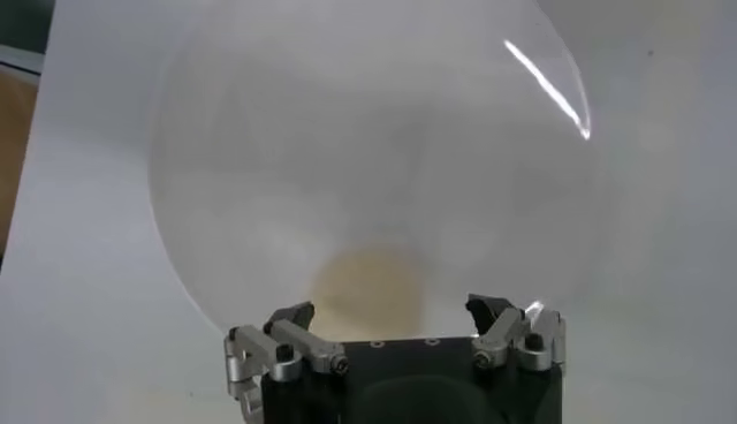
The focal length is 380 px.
> How far away from the viewer does pixel [173, 260] sit, in cm? Roughly is fine. Return JSON.
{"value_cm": 27}
> Where along the depth axis is pixel [128, 194], counting from the camera, in cm? Roughly is fine. Return JSON.
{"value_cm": 27}
> What's the distance to pixel [185, 20] from the camera position, in cm? Roughly is fine. Return JSON.
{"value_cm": 27}
> What distance separates pixel [706, 254] from the camera, in cm? Roughly is fine. Return JSON.
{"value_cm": 32}
> At what distance from the camera does pixel [149, 50] appear, in cm? Roughly is fine. Return JSON.
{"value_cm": 27}
> distance camera pixel [253, 72]
Measure in cm. Roughly is fine. Return JSON.
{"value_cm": 27}
> depth from camera for pixel [223, 134]
Measure in cm. Roughly is fine. Return JSON.
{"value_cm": 27}
> Any idea how far pixel [253, 72] is from pixel [706, 254], in cm? Roughly is fine. Return JSON.
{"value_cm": 39}
